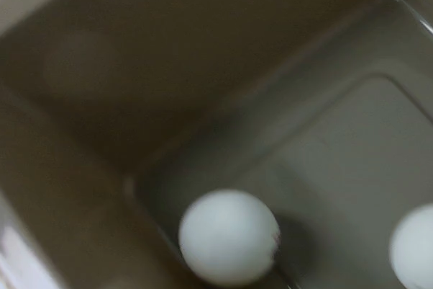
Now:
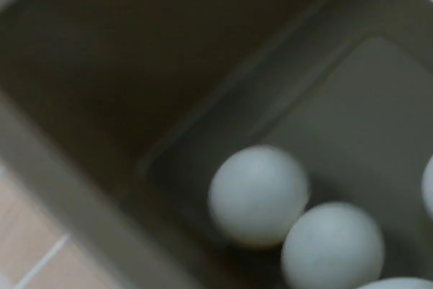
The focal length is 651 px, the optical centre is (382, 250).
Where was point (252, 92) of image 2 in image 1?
[249, 121]
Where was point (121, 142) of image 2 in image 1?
[111, 161]
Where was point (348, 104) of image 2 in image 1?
[340, 146]
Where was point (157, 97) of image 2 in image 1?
[151, 120]
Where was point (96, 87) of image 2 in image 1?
[86, 112]
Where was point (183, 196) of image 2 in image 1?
[164, 220]
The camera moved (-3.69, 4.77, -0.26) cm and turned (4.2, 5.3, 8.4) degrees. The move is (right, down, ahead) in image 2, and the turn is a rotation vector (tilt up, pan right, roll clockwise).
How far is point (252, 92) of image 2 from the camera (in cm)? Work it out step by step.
In image 1: (249, 121)
Lens distortion: small
With the camera's turn undone = (249, 121) rotated by (-4.2, -5.3, -8.4) degrees = (173, 193)
Parallax in y = 193 - 92 = 101 px
Pixels from centre = 193 - 250 = -57 px
Depth = (focal length · move down - pixels from centre · move ahead) / parallax = (651 · 4.77 - (-57) · (-0.26)) / 101 = (3105.27 - 14.82) / 101 = 3090.45 / 101 = 30.6 cm
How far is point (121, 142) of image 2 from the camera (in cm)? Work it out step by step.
In image 1: (111, 161)
Lens distortion: small
With the camera's turn undone = (111, 161) rotated by (-4.2, -5.3, -8.4) degrees = (32, 253)
Parallax in y = 253 - 142 = 111 px
Pixels from centre = 253 - 250 = 3 px
Depth = (focal length · move down - pixels from centre · move ahead) / parallax = (651 · 4.77 - 3 · (-0.26)) / 111 = (3105.27 - (-0.78)) / 111 = 3106.05 / 111 = 28.0 cm
